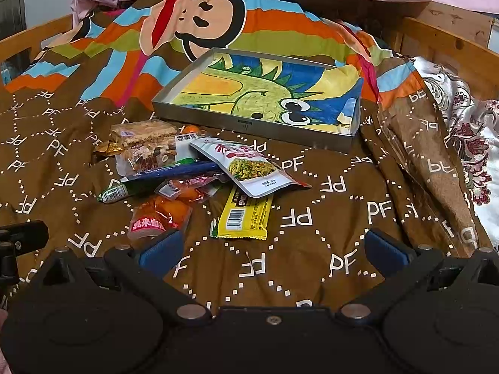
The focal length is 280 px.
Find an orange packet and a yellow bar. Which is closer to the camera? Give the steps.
Orange packet: at (160, 214), depth ≈ 25.7 cm
Yellow bar: at (247, 214), depth ≈ 28.6 cm
Compare the depths: 25.7 < 28.6
Closer to the camera: orange packet
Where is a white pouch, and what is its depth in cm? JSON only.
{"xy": [250, 169], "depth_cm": 30.8}
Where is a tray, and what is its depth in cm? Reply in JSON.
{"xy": [256, 126], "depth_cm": 42.5}
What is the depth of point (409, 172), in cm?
33.6
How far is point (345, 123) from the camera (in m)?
0.458
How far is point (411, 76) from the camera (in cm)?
48.7
